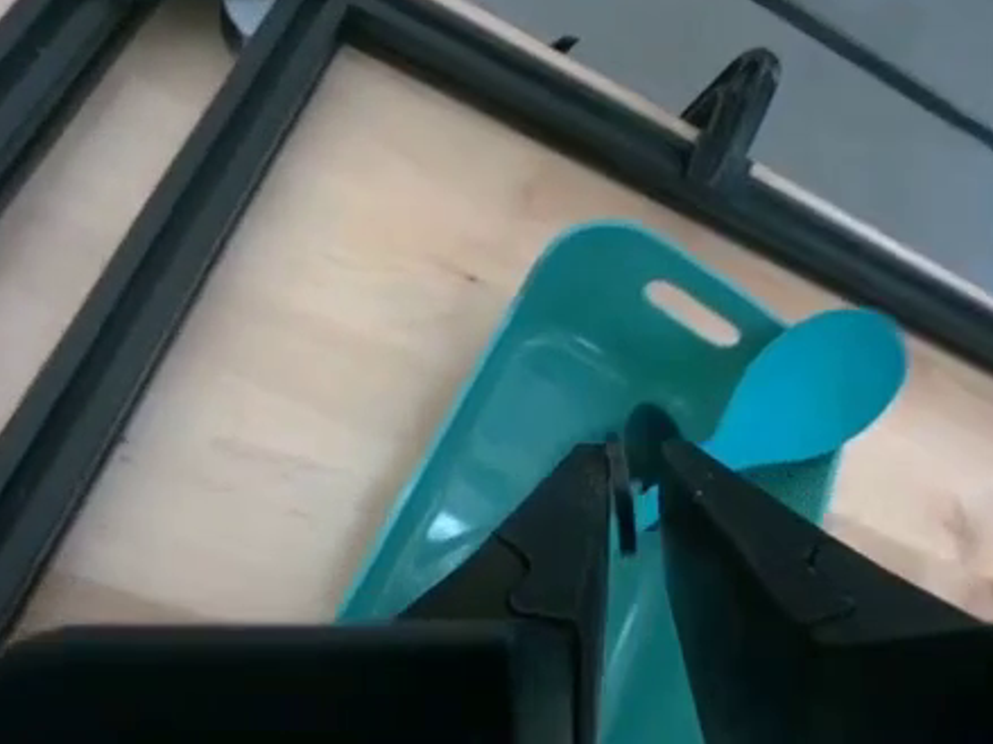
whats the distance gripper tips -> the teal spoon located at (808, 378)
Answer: 4.5 inches
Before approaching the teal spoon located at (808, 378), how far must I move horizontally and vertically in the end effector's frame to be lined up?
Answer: right 2.2 inches and down 0.9 inches
